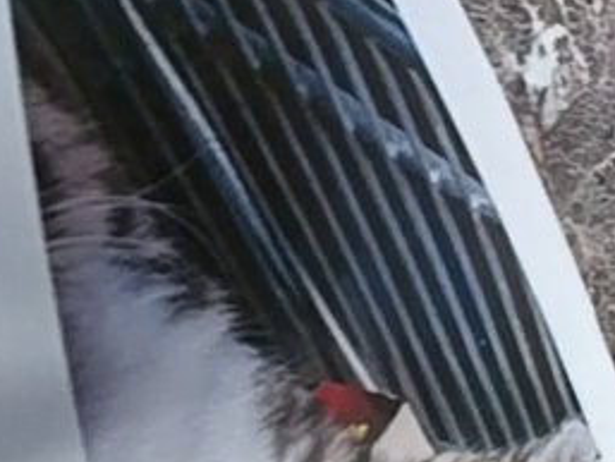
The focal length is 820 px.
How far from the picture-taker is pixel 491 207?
169 mm

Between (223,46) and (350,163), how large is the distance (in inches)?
1.26

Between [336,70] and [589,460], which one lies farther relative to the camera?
[589,460]

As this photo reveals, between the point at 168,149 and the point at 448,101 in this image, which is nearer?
the point at 168,149

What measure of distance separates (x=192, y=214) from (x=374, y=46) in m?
0.049

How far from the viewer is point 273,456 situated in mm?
132

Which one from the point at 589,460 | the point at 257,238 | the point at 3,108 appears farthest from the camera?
the point at 589,460

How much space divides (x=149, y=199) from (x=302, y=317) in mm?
35

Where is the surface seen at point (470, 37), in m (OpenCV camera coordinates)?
(0.034, -0.039, 0.164)

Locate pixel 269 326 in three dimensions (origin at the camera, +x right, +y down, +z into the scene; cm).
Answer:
(-0.6, 1.5, 13.1)

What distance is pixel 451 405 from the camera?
0.163 meters

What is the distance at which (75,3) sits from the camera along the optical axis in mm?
107

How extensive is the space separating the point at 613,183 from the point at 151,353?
6.12 inches

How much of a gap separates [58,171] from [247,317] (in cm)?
3.9

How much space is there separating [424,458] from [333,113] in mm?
70

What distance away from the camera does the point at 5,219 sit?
0.331 feet

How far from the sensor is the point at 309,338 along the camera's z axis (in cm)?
13.7

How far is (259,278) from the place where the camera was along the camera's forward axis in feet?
0.424

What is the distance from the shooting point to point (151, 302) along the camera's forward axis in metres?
0.116

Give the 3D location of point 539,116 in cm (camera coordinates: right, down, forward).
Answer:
(5.7, -2.7, 19.5)

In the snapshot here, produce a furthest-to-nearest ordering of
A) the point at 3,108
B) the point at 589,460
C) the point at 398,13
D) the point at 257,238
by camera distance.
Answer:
the point at 589,460 → the point at 398,13 → the point at 257,238 → the point at 3,108

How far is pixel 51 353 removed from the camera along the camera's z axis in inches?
4.17
